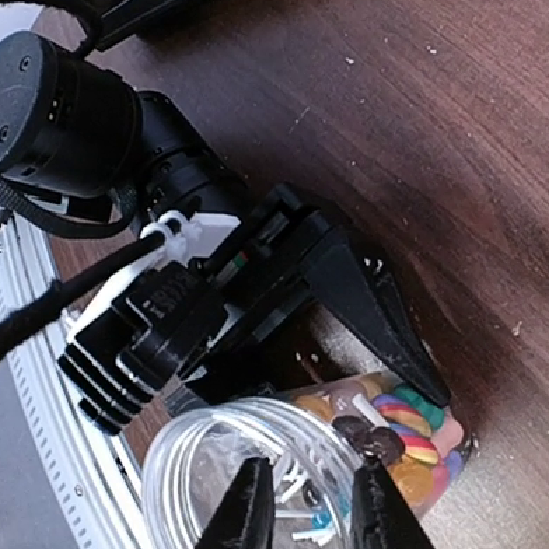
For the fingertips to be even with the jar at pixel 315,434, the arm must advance 1.4 cm.
